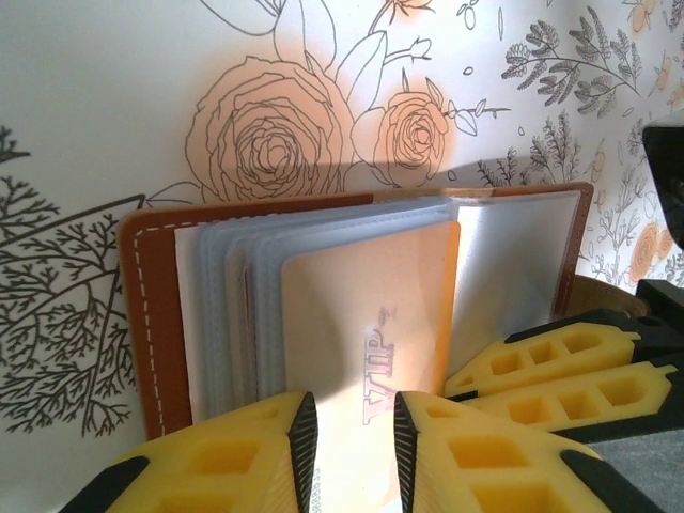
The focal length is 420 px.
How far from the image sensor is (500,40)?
12.5 cm

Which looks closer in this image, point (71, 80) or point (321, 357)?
point (71, 80)

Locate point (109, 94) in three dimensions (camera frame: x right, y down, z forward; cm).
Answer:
(-3.9, -2.7, 6.9)

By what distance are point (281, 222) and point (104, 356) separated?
0.042 m

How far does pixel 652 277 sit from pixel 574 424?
0.236 m

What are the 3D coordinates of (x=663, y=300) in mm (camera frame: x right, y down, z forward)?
(107, 15, 138)

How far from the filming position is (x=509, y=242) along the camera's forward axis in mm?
131

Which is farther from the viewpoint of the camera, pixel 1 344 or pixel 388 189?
pixel 388 189

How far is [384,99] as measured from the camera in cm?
10.4

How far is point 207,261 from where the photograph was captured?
76mm

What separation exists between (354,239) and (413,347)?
3.8cm

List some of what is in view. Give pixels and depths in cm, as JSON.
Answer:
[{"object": "orange credit card", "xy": [363, 321], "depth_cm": 9.6}]

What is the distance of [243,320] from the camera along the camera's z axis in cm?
8.1

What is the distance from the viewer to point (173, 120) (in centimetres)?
7.6

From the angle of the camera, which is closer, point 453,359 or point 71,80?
point 71,80

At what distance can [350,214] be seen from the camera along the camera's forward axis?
0.092 m

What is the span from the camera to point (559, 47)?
0.475 ft

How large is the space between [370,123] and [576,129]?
10.9 cm
